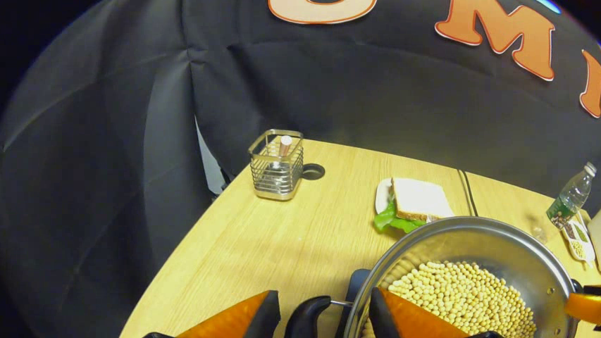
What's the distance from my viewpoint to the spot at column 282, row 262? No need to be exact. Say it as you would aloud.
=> Thirty-two centimetres
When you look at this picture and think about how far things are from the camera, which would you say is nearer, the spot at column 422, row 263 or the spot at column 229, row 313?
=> The spot at column 229, row 313
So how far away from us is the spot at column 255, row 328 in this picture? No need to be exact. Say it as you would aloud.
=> Nine centimetres
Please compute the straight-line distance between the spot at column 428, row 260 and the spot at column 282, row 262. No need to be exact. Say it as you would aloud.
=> Twenty-two centimetres
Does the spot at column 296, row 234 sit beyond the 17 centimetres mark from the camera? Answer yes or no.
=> Yes
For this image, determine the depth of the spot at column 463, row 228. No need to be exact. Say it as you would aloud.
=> Eighteen centimetres
